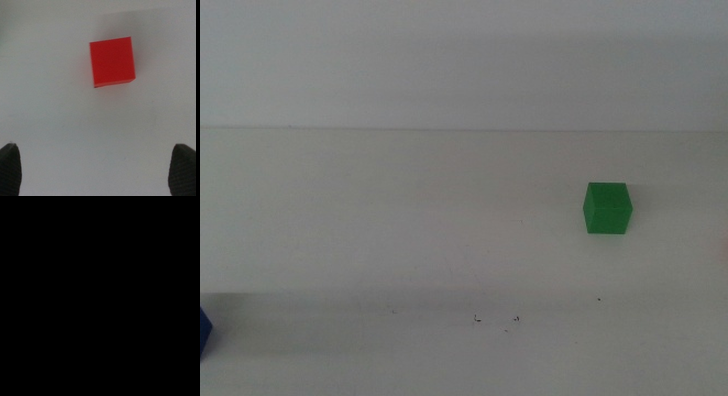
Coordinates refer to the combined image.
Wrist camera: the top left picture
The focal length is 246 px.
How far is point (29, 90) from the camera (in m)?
0.343
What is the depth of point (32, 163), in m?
0.342
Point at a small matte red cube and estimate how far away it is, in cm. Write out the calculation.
Location: (112, 61)
Edges: (109, 40), (115, 83)
Size in the image = √((115 − 109)² + (83 − 40)²) = 43 px
True size ≈ 5.2 cm
Distance from the camera = focal length × true size ÷ size in the image = 246 × 5.2 ÷ 43 = 29.7 cm
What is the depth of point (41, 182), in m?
0.342
